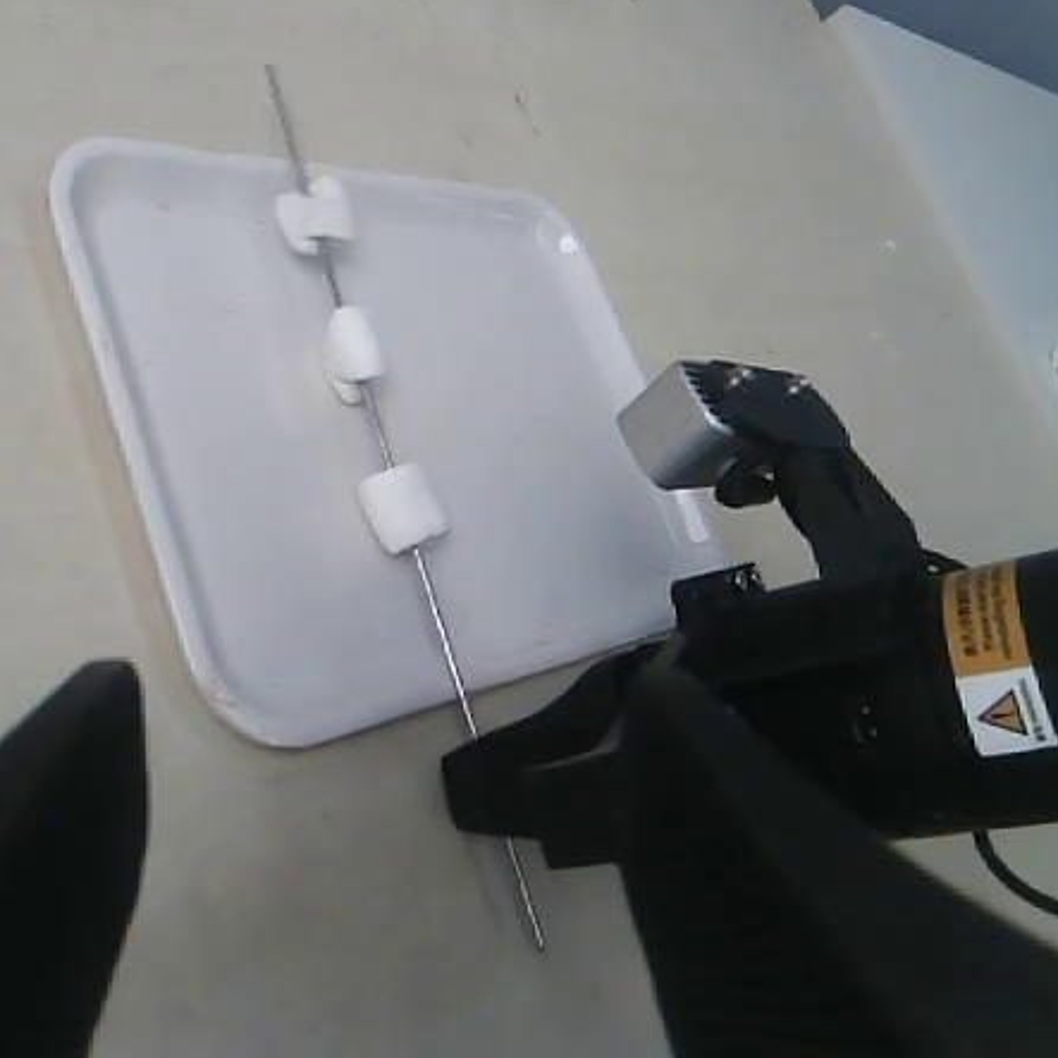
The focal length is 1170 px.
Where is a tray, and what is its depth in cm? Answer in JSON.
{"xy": [211, 392], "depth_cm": 35.5}
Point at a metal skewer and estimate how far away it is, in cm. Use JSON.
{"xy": [438, 617], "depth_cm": 37.1}
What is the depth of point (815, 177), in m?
0.758
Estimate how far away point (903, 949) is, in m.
0.071
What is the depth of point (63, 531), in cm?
30.5
